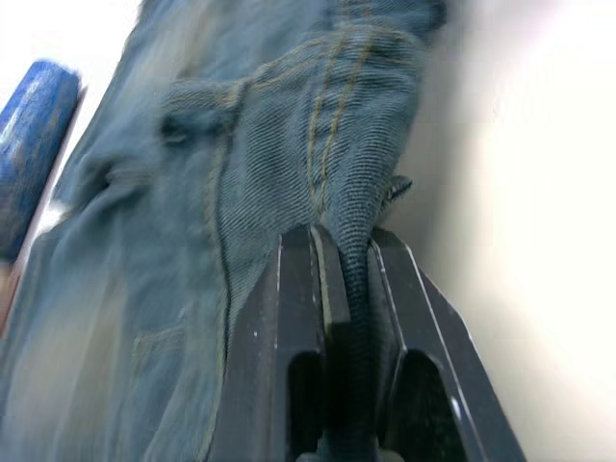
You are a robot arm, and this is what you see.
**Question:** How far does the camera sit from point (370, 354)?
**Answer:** Estimated at 0.065 meters.

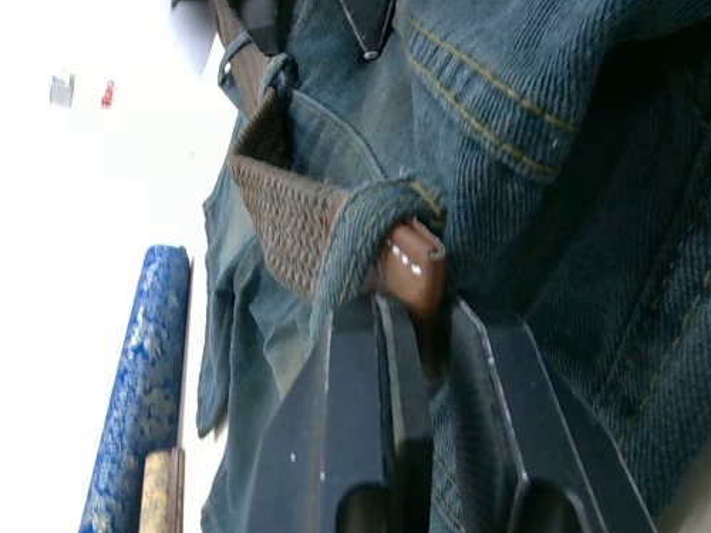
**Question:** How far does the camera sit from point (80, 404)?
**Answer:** Estimated at 0.642 meters.

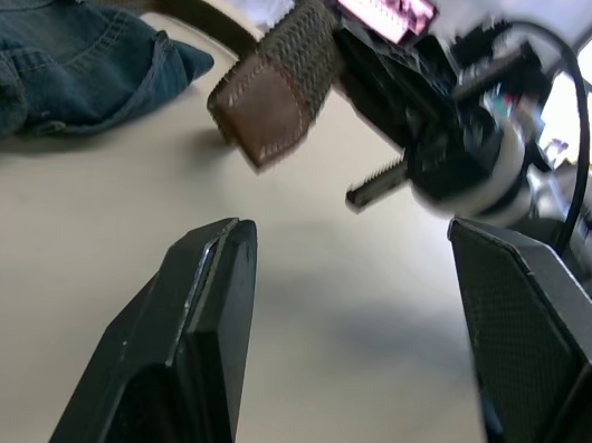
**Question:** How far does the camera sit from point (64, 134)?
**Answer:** Estimated at 0.231 meters.

